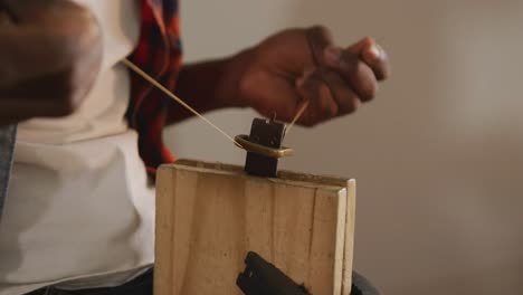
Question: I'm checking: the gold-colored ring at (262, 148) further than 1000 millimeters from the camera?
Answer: No

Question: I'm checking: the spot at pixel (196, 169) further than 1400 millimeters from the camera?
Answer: No

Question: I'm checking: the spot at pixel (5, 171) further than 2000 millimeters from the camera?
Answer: No

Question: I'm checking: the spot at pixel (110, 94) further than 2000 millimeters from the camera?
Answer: No

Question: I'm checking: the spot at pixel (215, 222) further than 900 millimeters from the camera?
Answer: No

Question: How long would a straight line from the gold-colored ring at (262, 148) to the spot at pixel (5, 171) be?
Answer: About 7.1 inches

